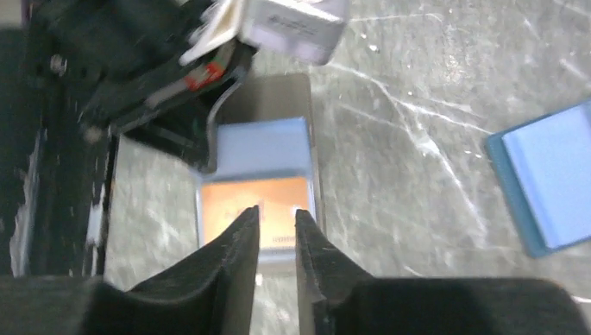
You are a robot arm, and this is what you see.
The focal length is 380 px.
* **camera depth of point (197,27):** 7 inches
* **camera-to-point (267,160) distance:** 11 inches
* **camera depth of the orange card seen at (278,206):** 11 inches
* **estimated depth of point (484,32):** 12 inches
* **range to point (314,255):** 4 inches
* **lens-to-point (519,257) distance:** 12 inches
